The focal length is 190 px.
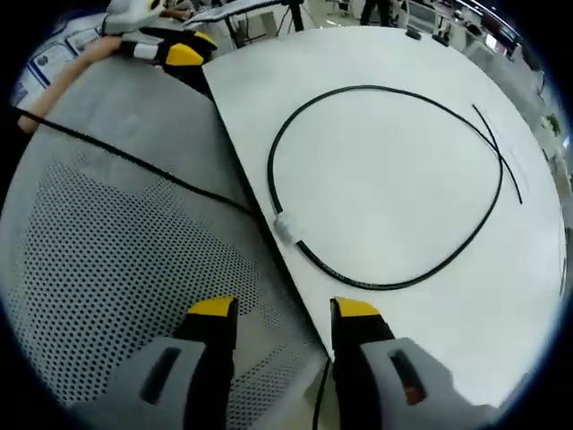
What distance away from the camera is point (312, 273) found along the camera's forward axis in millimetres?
179

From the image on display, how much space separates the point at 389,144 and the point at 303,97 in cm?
14.6

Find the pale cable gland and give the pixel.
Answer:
(286,227)

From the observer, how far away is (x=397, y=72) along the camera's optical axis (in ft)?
0.846

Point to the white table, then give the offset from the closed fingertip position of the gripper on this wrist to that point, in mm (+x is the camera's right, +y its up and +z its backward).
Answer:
(385, 188), offset (108, 94, -69)

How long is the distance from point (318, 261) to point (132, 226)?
0.159 metres

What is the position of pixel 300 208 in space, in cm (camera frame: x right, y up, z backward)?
(1.4, 0.9, -19.9)

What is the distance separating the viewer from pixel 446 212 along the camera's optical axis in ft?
0.574

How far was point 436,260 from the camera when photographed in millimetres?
163

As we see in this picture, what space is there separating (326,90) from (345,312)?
0.302 metres

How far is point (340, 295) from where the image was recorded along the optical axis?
17.0cm

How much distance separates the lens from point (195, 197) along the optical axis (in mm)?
166

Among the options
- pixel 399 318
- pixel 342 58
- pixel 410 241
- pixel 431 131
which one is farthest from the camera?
pixel 342 58

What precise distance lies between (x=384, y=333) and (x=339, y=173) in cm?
17.5

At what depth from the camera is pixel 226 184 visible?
8.65 inches

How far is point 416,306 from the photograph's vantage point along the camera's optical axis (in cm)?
15.3

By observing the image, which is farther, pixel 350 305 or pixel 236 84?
pixel 236 84

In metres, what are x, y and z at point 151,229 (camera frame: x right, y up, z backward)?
(-0.094, -0.009, -0.106)

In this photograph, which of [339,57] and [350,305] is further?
[339,57]
